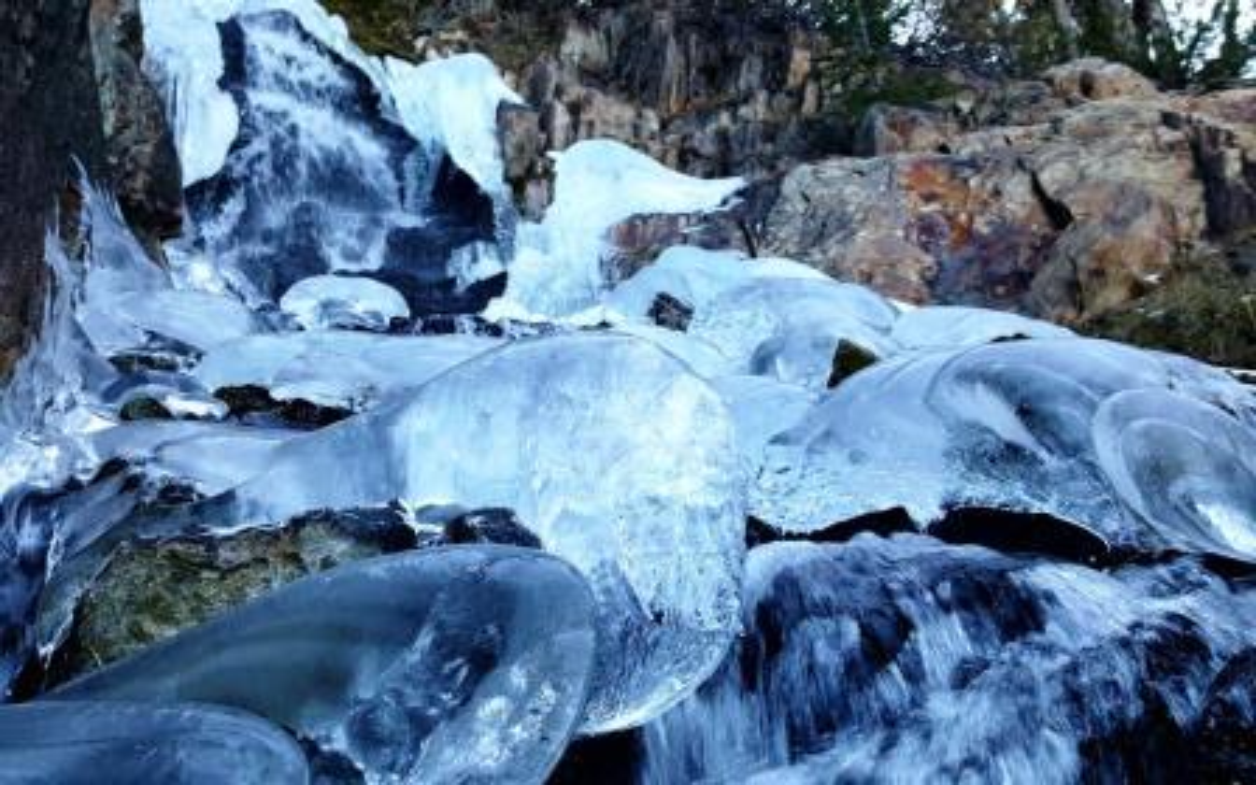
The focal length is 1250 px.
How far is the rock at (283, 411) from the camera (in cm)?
344.7
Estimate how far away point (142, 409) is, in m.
3.25
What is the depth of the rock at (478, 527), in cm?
222.7
